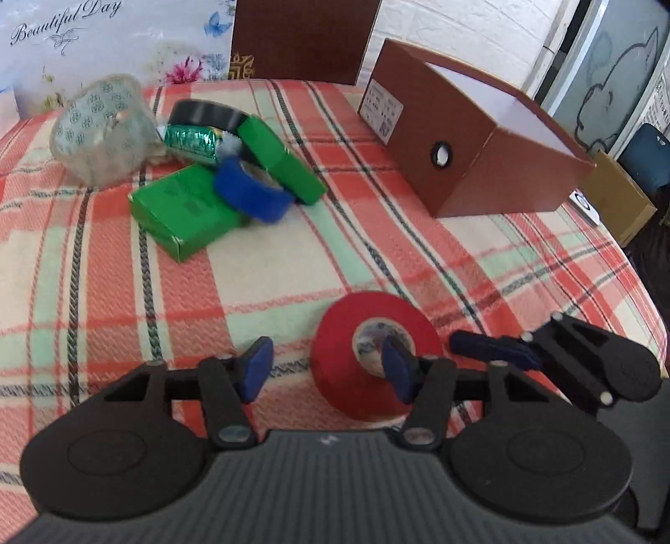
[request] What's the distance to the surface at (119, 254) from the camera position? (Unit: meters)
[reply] 0.167 m
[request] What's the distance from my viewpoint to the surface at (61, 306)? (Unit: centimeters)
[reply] 13.4 cm
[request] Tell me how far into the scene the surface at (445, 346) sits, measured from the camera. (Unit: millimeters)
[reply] 185 mm
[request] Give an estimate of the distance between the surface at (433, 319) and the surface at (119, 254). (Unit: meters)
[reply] 0.209 m
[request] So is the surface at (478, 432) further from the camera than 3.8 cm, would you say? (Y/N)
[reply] Y
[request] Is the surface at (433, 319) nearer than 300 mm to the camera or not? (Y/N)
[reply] Y
